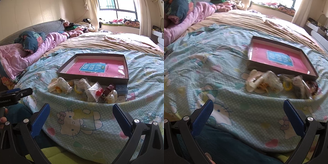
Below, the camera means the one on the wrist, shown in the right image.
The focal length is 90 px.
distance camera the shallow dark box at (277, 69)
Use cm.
Approximately 26.0 cm.
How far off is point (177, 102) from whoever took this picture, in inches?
That's 6.8 in.
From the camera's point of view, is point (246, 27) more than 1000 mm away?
No.
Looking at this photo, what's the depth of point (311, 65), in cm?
That's 32.1 cm.
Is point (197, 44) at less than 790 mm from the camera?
Yes.
